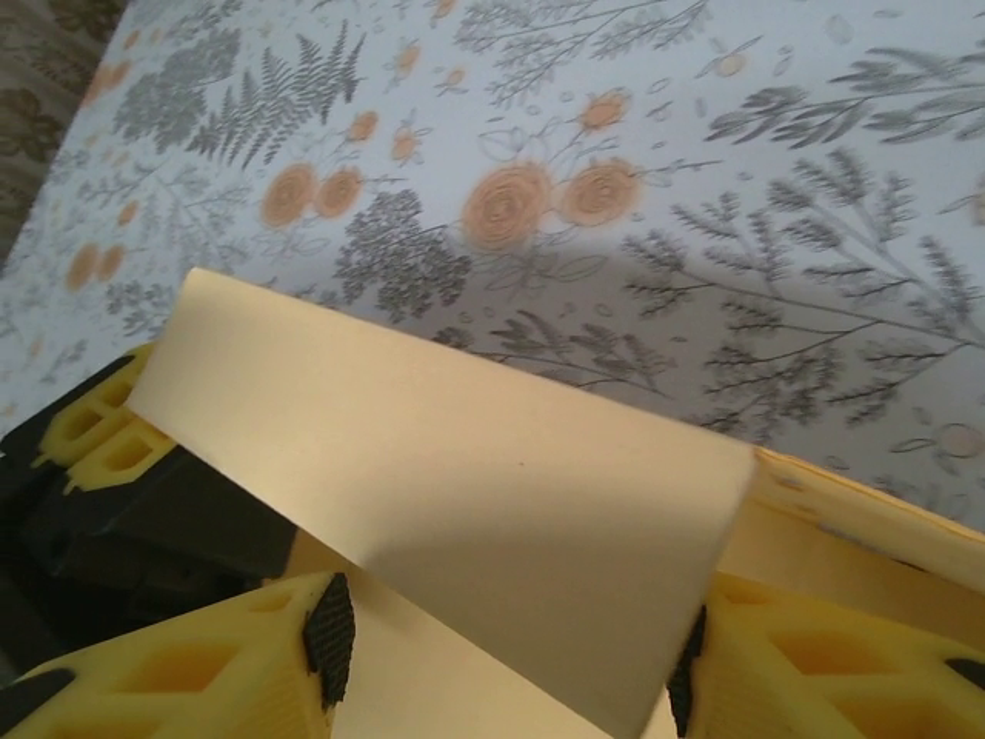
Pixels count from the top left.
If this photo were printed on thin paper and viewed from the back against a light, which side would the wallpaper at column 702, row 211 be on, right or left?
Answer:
left
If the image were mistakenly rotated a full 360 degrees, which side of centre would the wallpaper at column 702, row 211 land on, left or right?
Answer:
right
